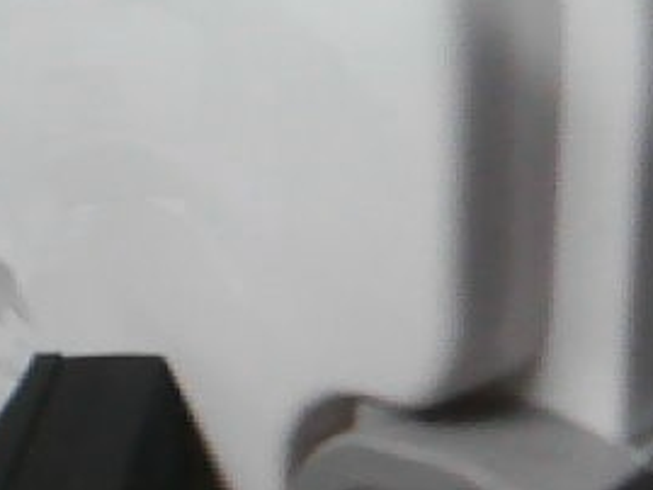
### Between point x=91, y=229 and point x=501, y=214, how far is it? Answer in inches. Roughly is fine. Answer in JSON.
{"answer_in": 2}

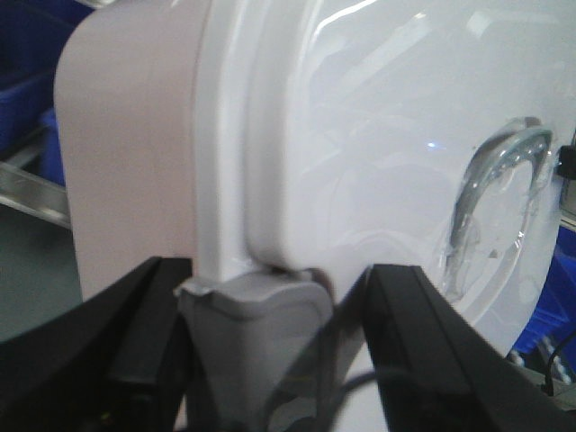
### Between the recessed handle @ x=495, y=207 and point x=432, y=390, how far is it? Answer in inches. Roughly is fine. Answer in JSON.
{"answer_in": 5}

